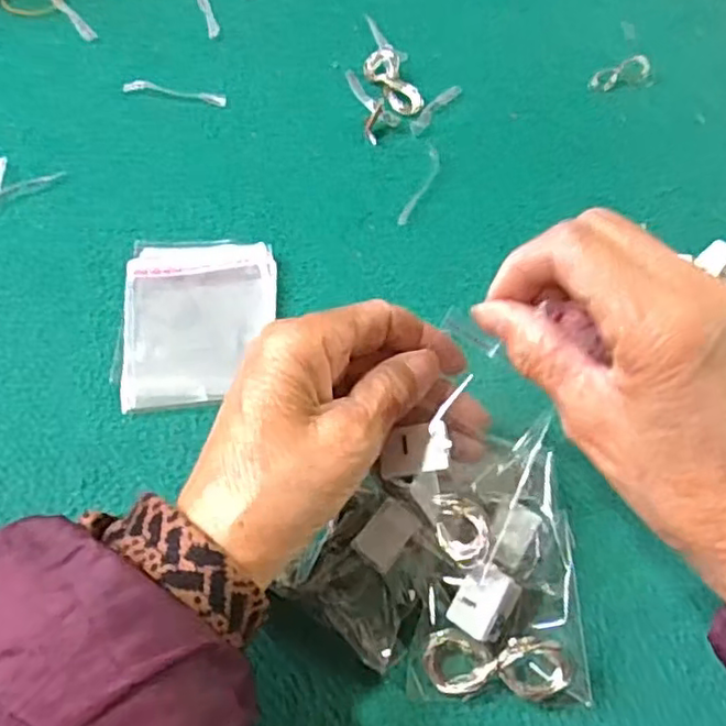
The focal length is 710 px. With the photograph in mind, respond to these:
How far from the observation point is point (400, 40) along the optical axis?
0.50 meters

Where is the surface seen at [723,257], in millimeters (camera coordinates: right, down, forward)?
(197, -57, 388)

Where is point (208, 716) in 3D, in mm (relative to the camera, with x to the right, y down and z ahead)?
(-44, 101, 204)

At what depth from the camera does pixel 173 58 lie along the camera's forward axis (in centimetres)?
47.3

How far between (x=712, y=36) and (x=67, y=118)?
0.46 meters

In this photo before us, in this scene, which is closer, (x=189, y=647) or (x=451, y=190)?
(x=189, y=647)

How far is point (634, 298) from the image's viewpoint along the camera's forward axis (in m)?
0.21

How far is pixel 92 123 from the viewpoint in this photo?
1.433 feet

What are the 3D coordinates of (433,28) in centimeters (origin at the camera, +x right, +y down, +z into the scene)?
(5.1, -24.1, 51.2)

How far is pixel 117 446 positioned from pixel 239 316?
0.09m

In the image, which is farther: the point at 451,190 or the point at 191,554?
the point at 451,190

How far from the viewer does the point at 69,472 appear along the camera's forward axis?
315 mm

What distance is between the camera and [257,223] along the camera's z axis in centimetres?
39.9

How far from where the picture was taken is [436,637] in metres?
0.28

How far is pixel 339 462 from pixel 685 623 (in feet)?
0.57

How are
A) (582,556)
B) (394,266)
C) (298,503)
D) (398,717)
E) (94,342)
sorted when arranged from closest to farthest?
(298,503), (398,717), (582,556), (94,342), (394,266)

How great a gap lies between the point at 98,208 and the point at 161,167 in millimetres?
46

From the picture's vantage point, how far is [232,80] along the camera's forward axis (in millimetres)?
462

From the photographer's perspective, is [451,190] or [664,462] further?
[451,190]

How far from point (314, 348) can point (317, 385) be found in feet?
0.04

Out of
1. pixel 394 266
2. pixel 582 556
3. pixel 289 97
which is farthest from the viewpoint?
pixel 289 97

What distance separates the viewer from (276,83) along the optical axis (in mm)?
465

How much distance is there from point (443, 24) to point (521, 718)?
45.0 cm
